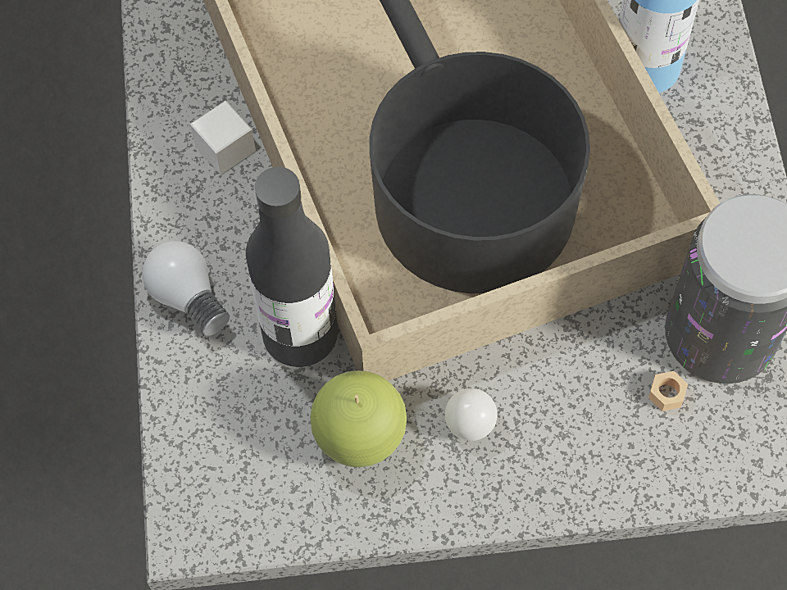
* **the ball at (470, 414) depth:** 1.19 metres
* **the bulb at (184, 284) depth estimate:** 1.23 metres
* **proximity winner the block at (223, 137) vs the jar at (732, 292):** the jar
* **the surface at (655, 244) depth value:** 1.21 metres
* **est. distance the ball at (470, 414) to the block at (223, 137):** 0.31 metres
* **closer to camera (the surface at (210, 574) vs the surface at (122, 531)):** the surface at (210, 574)
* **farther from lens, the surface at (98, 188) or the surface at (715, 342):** the surface at (98, 188)
